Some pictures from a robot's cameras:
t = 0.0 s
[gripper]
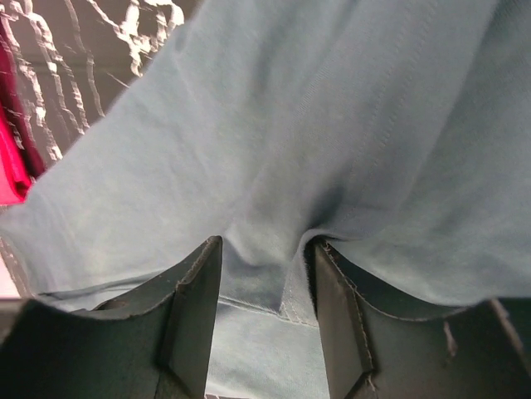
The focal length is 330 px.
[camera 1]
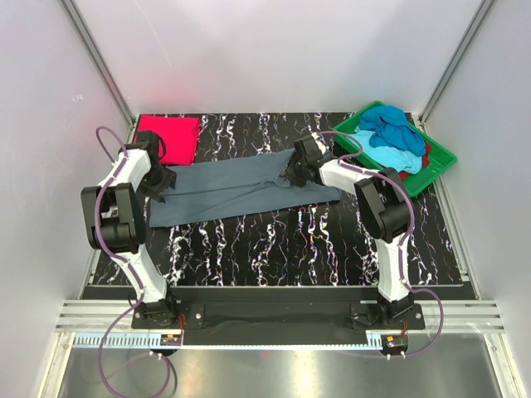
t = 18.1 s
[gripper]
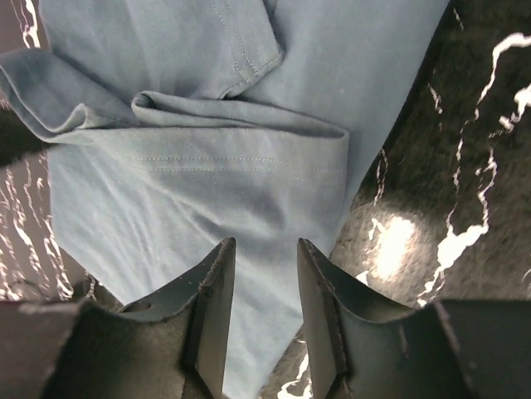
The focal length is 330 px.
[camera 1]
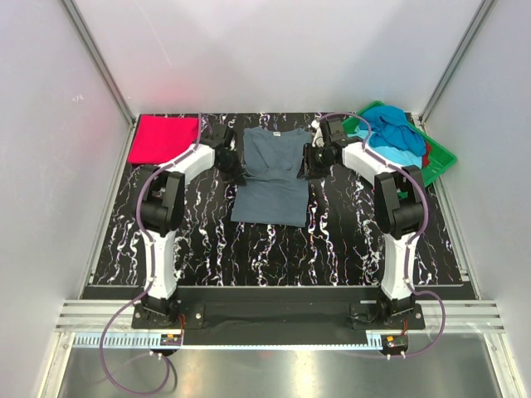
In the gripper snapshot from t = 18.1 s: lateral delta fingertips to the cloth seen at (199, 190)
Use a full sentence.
The left/right gap between the gripper fingers and the cloth seen at (199, 190) measures 3.5 centimetres left.

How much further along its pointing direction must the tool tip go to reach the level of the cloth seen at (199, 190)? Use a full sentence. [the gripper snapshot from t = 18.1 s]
The approach-axis offset between the TCP and the cloth seen at (199, 190) is 3.7 centimetres.

